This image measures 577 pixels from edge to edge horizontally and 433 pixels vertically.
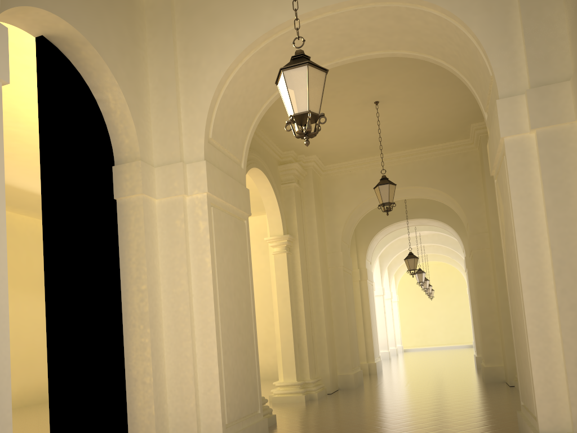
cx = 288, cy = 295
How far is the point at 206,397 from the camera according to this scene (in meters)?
6.29

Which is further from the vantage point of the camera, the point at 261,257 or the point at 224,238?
the point at 261,257

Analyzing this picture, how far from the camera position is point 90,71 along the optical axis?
5947mm

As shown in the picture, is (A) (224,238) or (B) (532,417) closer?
(B) (532,417)

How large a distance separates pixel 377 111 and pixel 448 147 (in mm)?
3742

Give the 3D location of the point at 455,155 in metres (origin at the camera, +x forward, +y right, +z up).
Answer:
(13.69, 4.63, 3.88)

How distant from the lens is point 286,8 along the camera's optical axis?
6.24 meters

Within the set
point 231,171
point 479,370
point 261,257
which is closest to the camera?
point 231,171

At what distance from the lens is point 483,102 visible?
649cm

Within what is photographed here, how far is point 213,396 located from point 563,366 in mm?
3992

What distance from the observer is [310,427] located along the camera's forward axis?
879 centimetres

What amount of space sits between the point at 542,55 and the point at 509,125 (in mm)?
762

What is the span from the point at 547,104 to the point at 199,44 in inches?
173

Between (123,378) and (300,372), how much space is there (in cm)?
719

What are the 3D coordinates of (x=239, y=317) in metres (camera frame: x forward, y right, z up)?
(7.04, -0.70, -0.32)

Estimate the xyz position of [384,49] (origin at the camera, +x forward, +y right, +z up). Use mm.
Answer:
(7025, 1360, 3499)

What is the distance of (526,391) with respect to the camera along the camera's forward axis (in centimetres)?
572

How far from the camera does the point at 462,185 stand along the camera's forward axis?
1359 centimetres

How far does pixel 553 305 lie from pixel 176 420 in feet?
15.0

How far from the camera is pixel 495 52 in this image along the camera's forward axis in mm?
5428

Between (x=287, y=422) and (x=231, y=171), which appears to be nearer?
(x=231, y=171)

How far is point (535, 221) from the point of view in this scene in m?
5.21

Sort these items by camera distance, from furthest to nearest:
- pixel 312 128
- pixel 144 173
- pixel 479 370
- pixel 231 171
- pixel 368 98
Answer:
pixel 479 370 → pixel 312 128 → pixel 368 98 → pixel 231 171 → pixel 144 173
